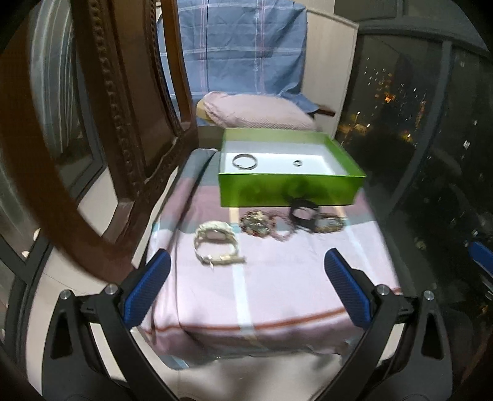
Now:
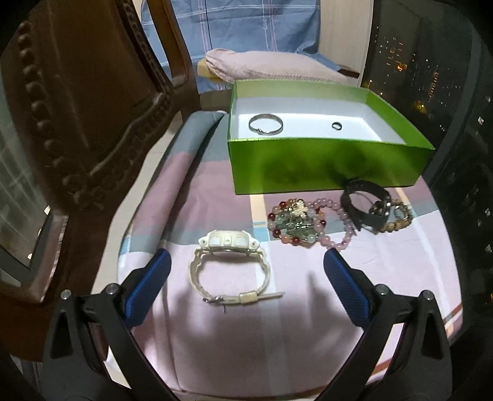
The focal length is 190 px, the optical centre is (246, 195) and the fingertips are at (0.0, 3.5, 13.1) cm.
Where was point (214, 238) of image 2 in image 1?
[208, 224]
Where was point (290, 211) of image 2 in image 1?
[253, 216]
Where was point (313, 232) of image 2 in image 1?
[266, 229]
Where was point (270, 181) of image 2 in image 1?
[243, 199]
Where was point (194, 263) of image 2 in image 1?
[195, 241]
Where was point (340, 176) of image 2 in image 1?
[290, 198]
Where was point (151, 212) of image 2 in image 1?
[171, 210]
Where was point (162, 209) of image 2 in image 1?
[177, 210]
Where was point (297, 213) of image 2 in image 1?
[257, 218]
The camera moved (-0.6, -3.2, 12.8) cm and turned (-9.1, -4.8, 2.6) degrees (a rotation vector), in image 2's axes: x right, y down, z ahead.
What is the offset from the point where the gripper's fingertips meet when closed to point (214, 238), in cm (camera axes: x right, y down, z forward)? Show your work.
In image 1: (208, 224)
Lens distortion: small
With the camera's turn undone = (208, 224) rotated by (9.1, 4.8, -2.6) degrees = (225, 195)
Shift in y = 195 - 238 = -43 px
Pixels from centre = 195 - 195 = 0 px
Depth = (focal length * move down - pixels from centre * move ahead) / shift = (190 * (-3.2) - 0 * 12.8) / (-43) = (-608 - 0) / (-43) = -608 / (-43) = 14.1 cm
Right of the camera = (x - centre x) * depth / focal length = (214 - 246) * 14.1 / 190 = -2.4 cm
Down from the camera = (y - centre y) * depth / focal length = (238 - 195) * 14.1 / 190 = 3.2 cm
From the fingertips = (right, down, depth) - fingertips = (-2.4, 3.2, 14.1) - (0.0, 3.5, 13.1) = (-2.4, -0.3, 1.0) cm
Between the fingers? maybe
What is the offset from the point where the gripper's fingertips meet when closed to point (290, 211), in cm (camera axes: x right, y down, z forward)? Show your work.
In image 1: (253, 216)
Lens distortion: small
With the camera's turn undone = (253, 216) rotated by (9.1, 4.8, -2.6) degrees = (269, 185)
Shift in y = 185 - 211 = -26 px
Pixels from centre = 185 - 195 = -10 px
Depth = (focal length * move down - pixels from centre * move ahead) / shift = (190 * (-3.2) - (-10) * 12.8) / (-26) = (-608 - (-128)) / (-26) = -480 / (-26) = 18.5 cm
Right of the camera = (x - centre x) * depth / focal length = (290 - 246) * 18.5 / 190 = 4.3 cm
Down from the camera = (y - centre y) * depth / focal length = (211 - 195) * 18.5 / 190 = 1.6 cm
From the fingertips = (right, down, depth) - fingertips = (4.3, 1.6, 18.5) - (0.0, 3.5, 13.1) = (4.3, -1.9, 5.4) cm
Between the fingers? no
